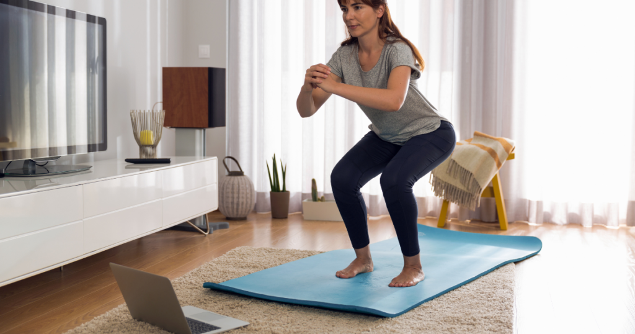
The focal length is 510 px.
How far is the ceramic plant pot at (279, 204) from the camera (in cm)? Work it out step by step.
Edges: (279, 191), (279, 218)
Physical size ≈ 19.7 cm
Size in pixels = 218 - 191 = 27 px
Distance = focal length * physical size / size in pixels = 510 * 19.7 / 27 = 372.1 cm
